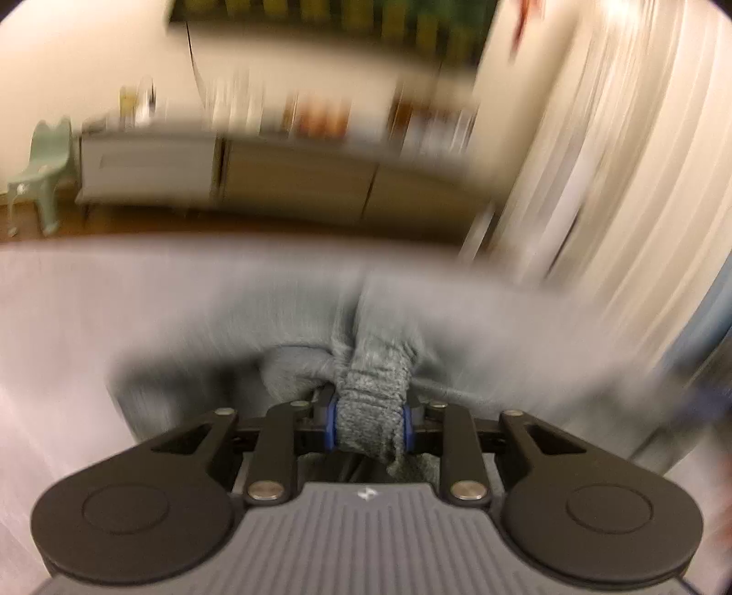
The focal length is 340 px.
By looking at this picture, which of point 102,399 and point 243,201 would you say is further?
point 243,201

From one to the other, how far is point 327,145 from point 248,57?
2.288 feet

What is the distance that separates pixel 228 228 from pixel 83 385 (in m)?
1.267

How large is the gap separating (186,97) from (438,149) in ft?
4.365

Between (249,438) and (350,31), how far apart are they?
163.5cm

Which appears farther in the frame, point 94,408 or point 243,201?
point 243,201

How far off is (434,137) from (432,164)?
0.913 feet

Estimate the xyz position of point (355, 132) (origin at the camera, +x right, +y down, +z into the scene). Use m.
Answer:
(-0.049, -0.761, 1.293)

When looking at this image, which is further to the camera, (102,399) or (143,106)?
(143,106)

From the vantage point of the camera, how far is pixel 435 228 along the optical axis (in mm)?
1381

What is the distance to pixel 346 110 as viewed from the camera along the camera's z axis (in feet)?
4.128

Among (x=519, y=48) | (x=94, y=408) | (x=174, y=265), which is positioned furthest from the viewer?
(x=519, y=48)

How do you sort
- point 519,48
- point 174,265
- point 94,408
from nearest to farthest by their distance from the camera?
point 94,408 → point 174,265 → point 519,48

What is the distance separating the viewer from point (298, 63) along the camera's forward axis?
1.260 meters

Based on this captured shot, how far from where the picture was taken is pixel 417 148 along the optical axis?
1489 mm

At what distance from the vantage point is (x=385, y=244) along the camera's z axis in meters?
1.411

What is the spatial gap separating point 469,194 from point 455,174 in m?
0.107

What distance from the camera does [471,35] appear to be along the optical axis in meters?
1.092

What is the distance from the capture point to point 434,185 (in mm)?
1276

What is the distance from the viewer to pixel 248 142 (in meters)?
1.191

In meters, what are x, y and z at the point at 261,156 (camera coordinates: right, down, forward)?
(-0.426, -0.636, 1.228)

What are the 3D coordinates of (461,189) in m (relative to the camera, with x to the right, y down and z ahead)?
(0.381, -0.504, 1.280)

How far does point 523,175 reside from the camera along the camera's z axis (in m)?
1.249
